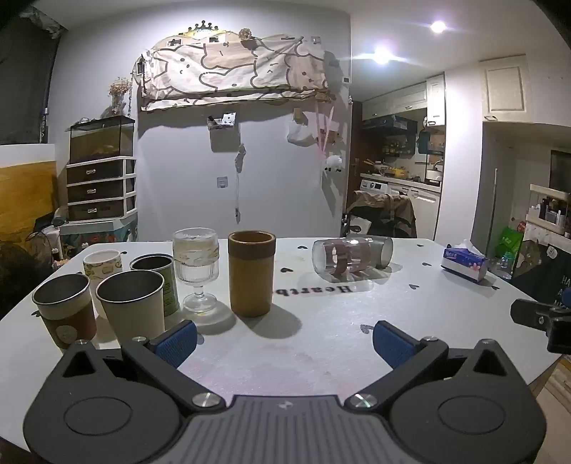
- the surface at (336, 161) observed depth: 130.4 cm
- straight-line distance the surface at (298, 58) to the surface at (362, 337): 134.7 cm
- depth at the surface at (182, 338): 12.1 cm
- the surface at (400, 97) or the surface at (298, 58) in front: the surface at (298, 58)
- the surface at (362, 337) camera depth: 36.3 cm
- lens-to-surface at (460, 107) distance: 147.0 cm
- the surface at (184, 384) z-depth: 6.6 cm
